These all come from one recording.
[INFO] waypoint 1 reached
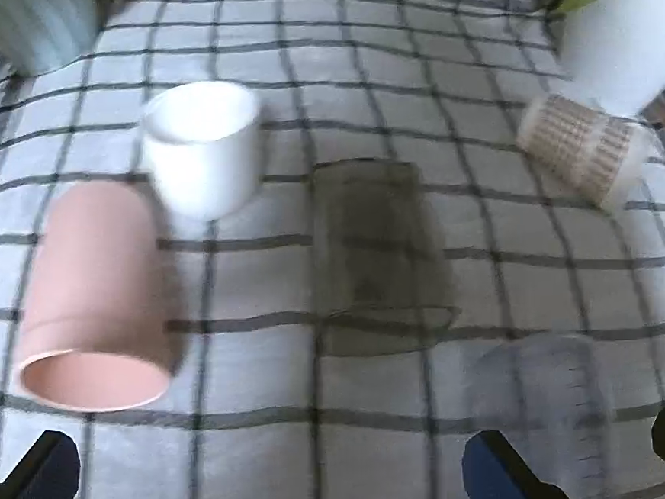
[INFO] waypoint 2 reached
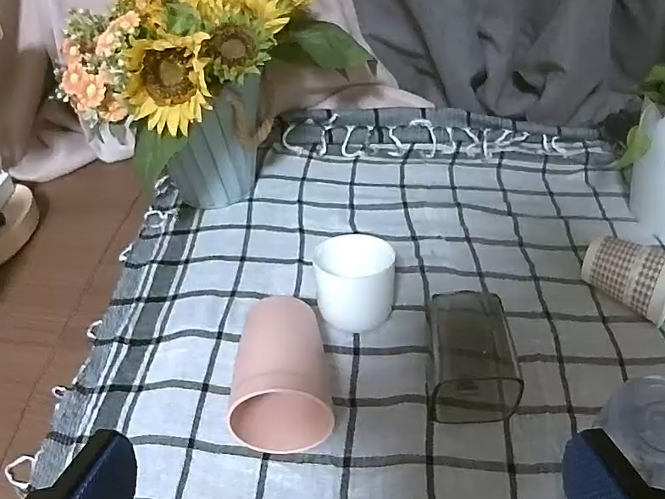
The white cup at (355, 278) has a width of 6 centimetres.
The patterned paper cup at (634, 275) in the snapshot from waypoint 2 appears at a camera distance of 43 centimetres.
